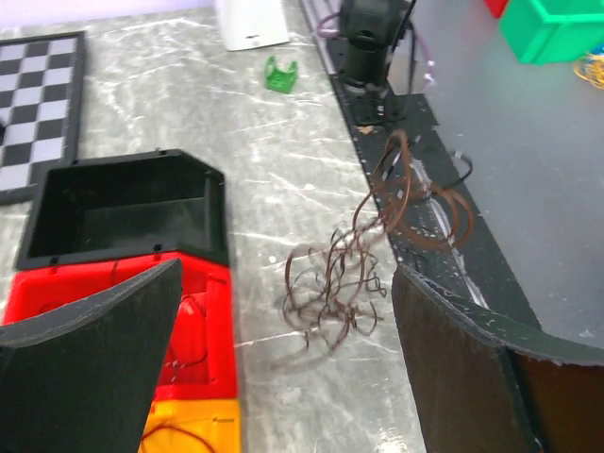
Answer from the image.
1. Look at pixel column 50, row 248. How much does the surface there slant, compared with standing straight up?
1 deg
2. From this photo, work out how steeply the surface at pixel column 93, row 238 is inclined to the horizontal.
4 deg
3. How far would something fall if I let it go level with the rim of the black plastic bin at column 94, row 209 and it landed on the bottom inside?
0.08 meters
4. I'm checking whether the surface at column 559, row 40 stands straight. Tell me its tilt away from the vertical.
4 deg
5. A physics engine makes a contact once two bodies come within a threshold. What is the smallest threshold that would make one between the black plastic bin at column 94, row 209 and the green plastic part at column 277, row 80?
0.19 meters
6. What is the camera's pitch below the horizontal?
60 deg
